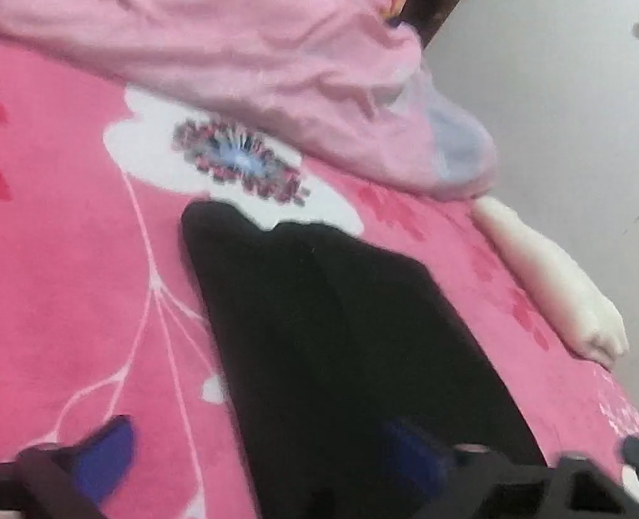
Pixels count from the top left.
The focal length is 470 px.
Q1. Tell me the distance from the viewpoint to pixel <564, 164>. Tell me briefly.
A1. The camera is 1478mm from pixel <564, 164>.

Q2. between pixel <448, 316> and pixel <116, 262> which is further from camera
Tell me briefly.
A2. Looks like pixel <448, 316>.

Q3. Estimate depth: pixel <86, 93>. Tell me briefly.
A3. Roughly 351mm.

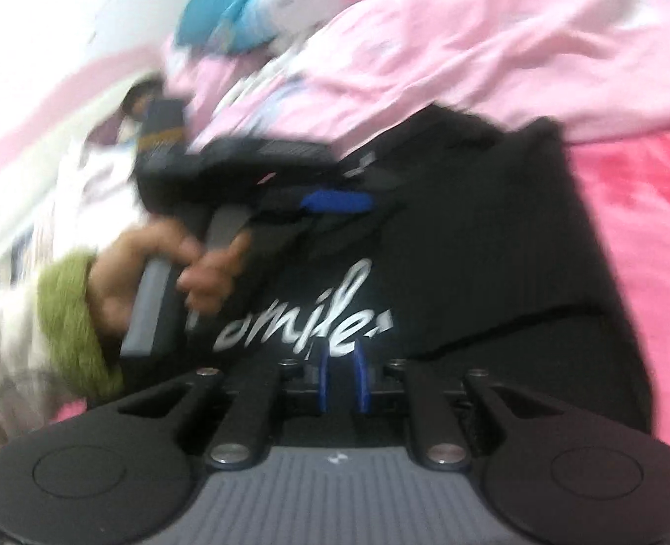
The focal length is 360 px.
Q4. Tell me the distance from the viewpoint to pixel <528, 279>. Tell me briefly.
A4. The camera is 181mm from pixel <528, 279>.

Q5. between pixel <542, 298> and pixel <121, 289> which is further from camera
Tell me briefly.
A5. Looks like pixel <121, 289>.

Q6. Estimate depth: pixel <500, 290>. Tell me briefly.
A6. Roughly 188mm.

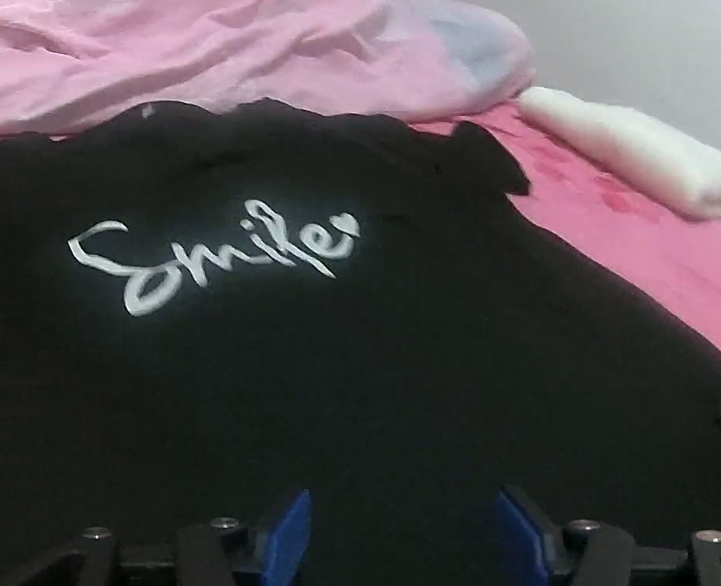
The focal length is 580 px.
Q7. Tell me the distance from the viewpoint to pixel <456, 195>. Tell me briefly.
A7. The camera is 458mm from pixel <456, 195>.

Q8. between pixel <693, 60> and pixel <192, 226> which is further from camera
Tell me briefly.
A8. Looks like pixel <693, 60>.

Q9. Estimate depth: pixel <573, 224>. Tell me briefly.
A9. Roughly 484mm.

